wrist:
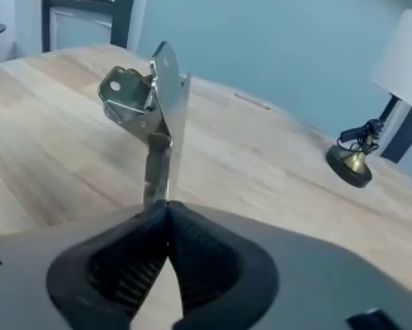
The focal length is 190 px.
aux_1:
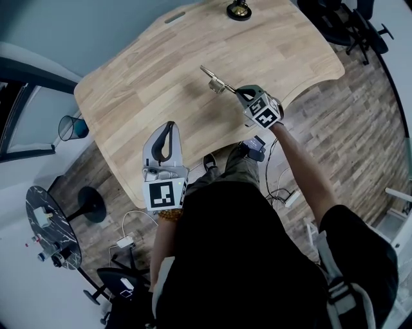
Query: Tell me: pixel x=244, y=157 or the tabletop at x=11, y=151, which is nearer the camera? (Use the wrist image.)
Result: The tabletop at x=11, y=151
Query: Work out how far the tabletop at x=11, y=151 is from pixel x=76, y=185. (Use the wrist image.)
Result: Roughly 4.8 inches
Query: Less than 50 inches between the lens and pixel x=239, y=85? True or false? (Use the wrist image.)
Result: True
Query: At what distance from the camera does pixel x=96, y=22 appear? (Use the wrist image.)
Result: Roughly 35.3 inches
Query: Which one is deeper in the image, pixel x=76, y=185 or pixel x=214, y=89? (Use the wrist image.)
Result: Pixel x=214, y=89
